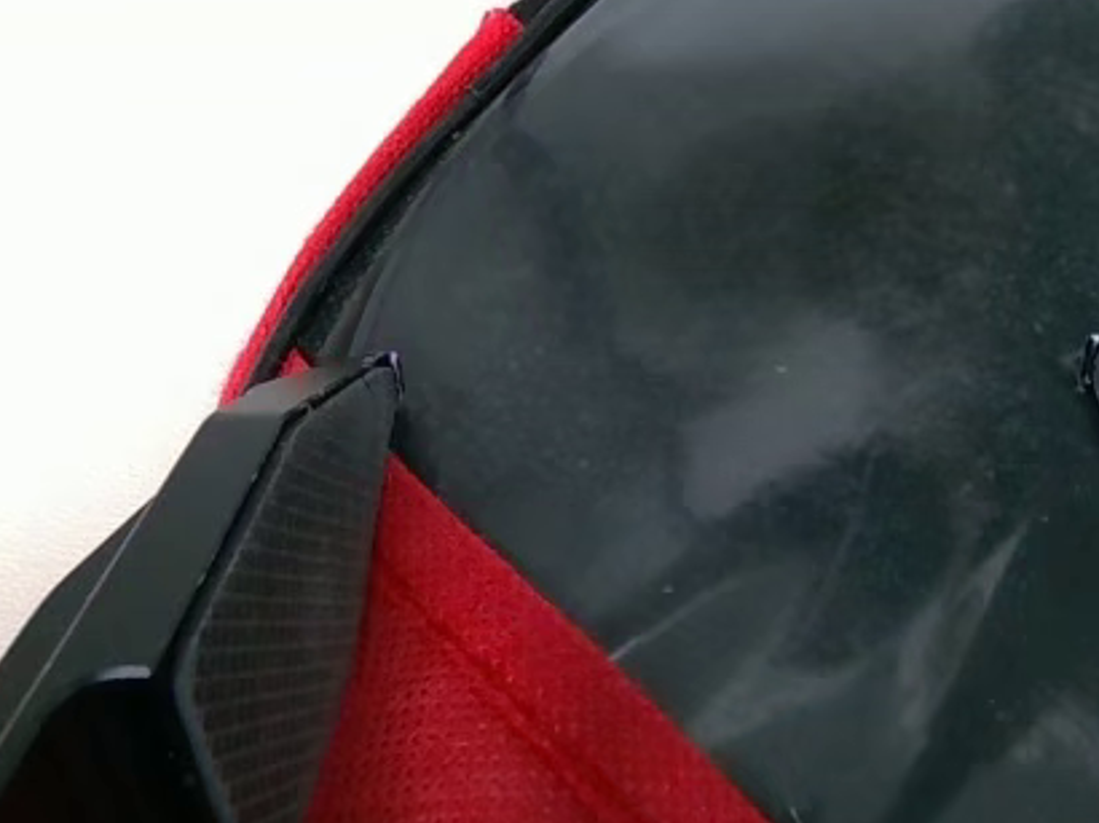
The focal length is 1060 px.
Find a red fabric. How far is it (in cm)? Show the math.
Location: (499, 25)
Opposite edges: (223, 390), (505, 12)
Size in pixels = √((505 - 223)² + (390 - 12)²) = 472 px
True size ≈ 5.1 cm
Distance = focal length · true size / size in pixels = 1060 · 5.1 / 472 = 11.5 cm
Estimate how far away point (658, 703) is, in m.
0.091
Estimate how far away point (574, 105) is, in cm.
11.8
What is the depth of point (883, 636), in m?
0.094
